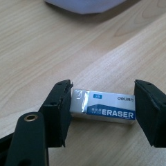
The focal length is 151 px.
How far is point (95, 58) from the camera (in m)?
0.140
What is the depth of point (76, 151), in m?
0.100
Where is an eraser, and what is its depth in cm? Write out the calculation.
Position in the image: (102, 106)
Opposite edges: (71, 102), (135, 109)
Span in pixels = sqrt((135 - 71)^2 + (109 - 102)^2) = 64 px
Actual span: about 3.9 cm
Distance from the camera = focal length * actual span / span in pixels = 151 * 3.9 / 64 = 9.2 cm
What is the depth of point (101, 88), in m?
0.124
